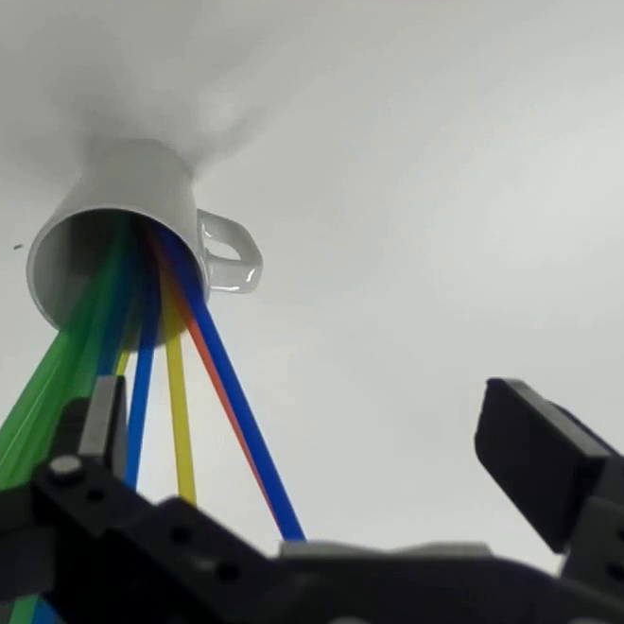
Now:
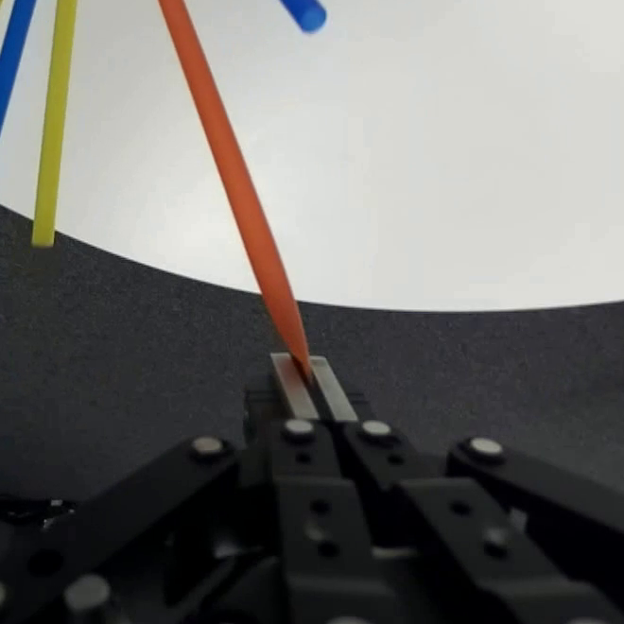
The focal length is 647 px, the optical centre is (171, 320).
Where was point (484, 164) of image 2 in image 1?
[417, 500]
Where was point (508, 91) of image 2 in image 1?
[436, 452]
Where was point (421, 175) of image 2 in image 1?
[365, 503]
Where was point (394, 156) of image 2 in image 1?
[344, 487]
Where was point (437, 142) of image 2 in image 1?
[379, 480]
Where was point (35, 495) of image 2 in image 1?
out of view
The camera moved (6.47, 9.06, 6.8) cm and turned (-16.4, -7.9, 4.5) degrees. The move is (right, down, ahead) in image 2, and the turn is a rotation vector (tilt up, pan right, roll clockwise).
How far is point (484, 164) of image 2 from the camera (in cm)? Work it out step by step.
In image 1: (417, 500)
Lens distortion: small
With the camera's turn undone = (417, 500) rotated by (16.4, 7.9, -4.5) degrees = (522, 292)
Shift in y = 292 - 164 = 128 px
Pixels from centre = 292 - 320 = -28 px
Depth = (focal length * move down - pixels from centre * move ahead) / shift = (647 * 9.06 - (-28) * 6.8) / 128 = (5861.82 - (-190.4)) / 128 = 6052.22 / 128 = 47.3 cm
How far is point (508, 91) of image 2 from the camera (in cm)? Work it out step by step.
In image 1: (436, 452)
Lens distortion: small
With the camera's turn undone = (436, 452) rotated by (16.4, 7.9, -4.5) degrees = (546, 241)
Shift in y = 241 - 91 = 150 px
Pixels from centre = 241 - 320 = -79 px
Depth = (focal length * move down - pixels from centre * move ahead) / shift = (647 * 9.06 - (-79) * 6.8) / 150 = (5861.82 - (-537.2)) / 150 = 6399.02 / 150 = 42.7 cm
